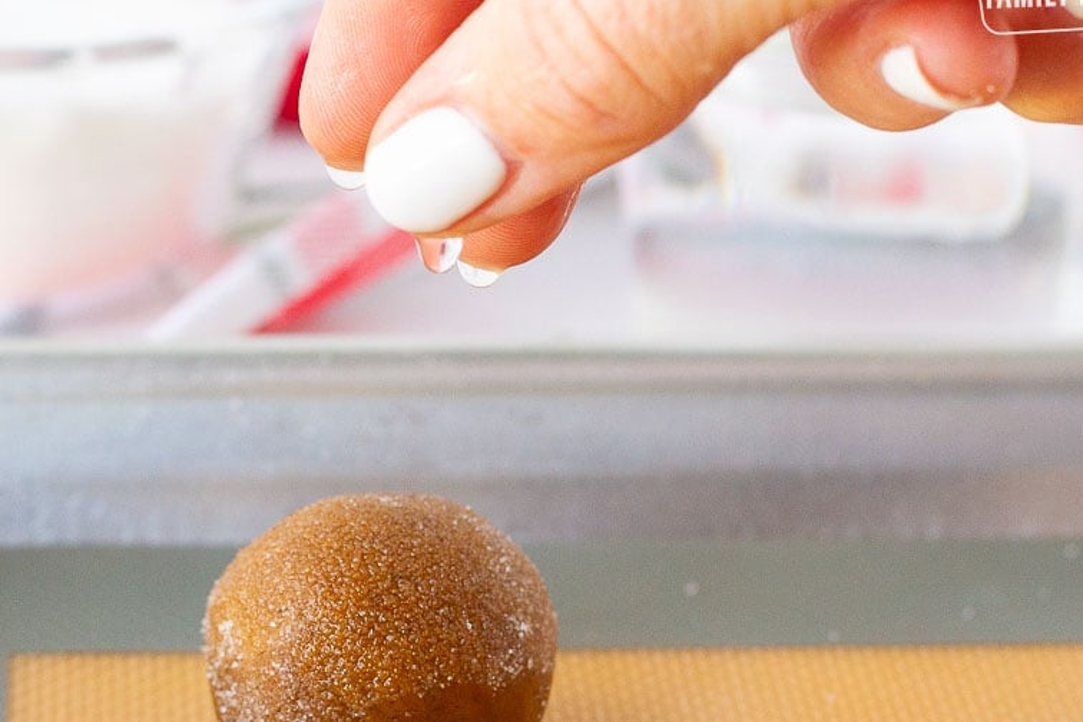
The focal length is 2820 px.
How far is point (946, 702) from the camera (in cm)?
29.9
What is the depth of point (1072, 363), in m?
0.327
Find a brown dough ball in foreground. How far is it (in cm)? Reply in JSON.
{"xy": [381, 656], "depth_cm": 27.1}
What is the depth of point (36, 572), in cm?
31.5
